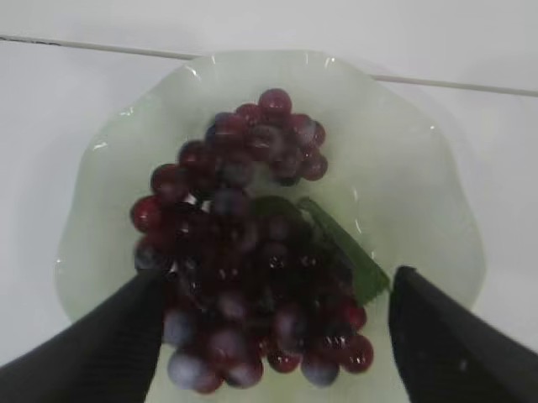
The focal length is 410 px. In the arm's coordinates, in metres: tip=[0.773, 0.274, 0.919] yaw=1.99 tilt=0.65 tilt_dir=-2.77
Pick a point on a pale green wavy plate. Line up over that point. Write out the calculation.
Pale green wavy plate: at (419, 167)
Going straight down, the gripper lands at: (265, 302)
Error right in the picture ≈ 0.103 m
Error up in the picture ≈ 0.090 m
Picture right, in the arm's axes = (cos(yaw), sin(yaw)) = (cos(1.99), sin(1.99)) = (-0.407, 0.913)
Picture up, in the arm's axes = (-sin(yaw), cos(yaw)) = (-0.913, -0.407)
Move = error right × picture right + error up × picture up = 0.103 × (-0.407, 0.913) + 0.090 × (-0.913, -0.407) = (-0.124, 0.057) m
Target = tip + move = (0.773, 0.274) + (-0.124, 0.057) = (0.649, 0.331) m
Distance to move = √((-0.124)² + 0.057²) = 0.136 m
Lined up to begin with (within 0.02 m)? 0.136 ≥ 0.02, so no
